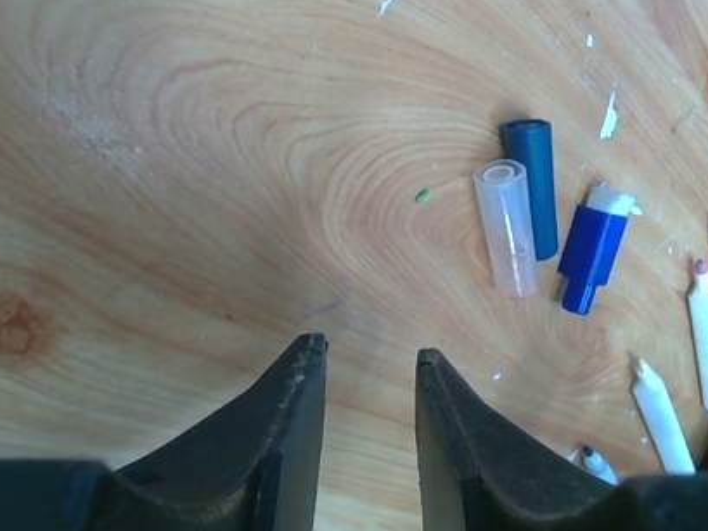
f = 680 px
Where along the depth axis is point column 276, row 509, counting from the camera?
It's about 0.082m away.
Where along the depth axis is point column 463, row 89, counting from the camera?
It's about 0.164m away.
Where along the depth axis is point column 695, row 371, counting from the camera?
It's about 0.314m away.
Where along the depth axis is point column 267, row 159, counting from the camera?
It's about 0.137m away.
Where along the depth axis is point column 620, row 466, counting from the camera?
It's about 0.294m away.
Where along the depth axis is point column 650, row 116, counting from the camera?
It's about 0.220m away.
